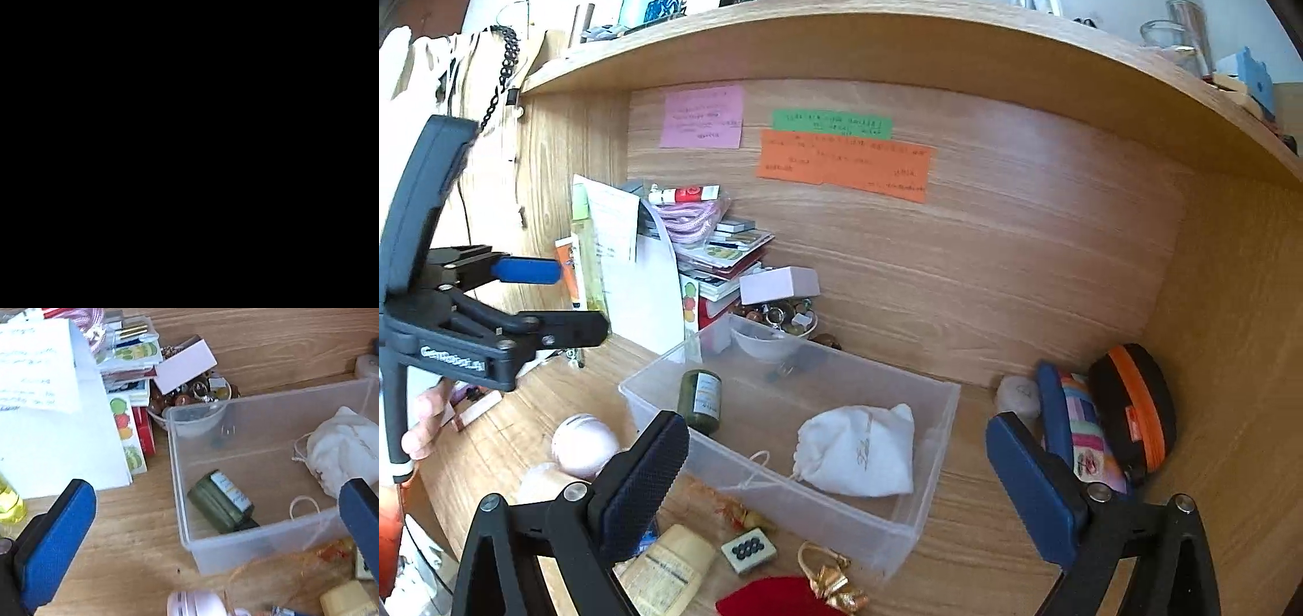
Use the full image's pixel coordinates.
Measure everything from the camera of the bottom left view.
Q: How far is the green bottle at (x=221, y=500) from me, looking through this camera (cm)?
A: around 26.9 centimetres
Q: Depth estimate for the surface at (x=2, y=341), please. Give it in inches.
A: around 7.0 inches
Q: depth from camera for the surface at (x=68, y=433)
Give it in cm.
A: around 29.4 centimetres
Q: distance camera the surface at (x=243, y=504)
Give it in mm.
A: around 268 millimetres
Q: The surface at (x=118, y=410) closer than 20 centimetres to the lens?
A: no
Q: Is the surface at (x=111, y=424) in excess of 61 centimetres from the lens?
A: no
